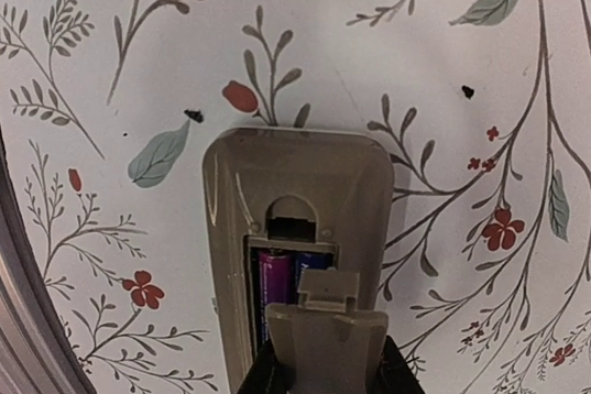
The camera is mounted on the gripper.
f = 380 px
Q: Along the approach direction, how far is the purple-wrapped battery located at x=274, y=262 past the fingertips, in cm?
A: 1.1 cm
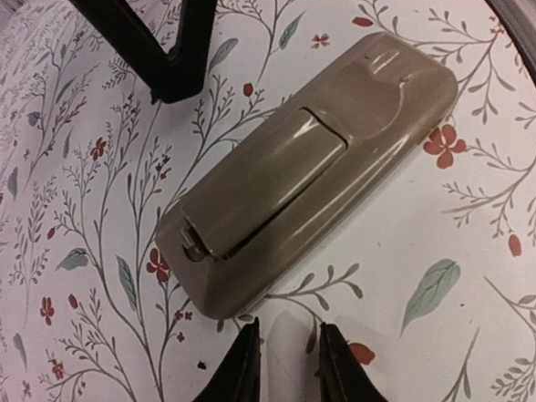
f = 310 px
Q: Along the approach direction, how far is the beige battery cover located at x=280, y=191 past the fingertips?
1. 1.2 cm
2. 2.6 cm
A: 2. 2.6 cm
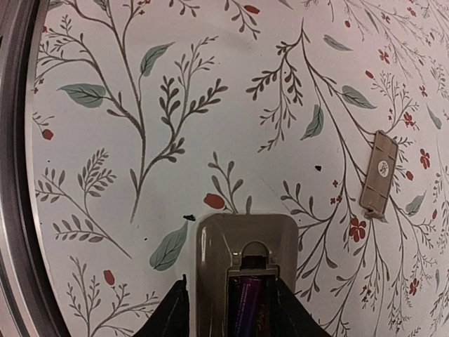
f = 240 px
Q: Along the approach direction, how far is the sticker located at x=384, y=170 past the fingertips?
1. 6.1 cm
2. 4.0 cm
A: 1. 6.1 cm
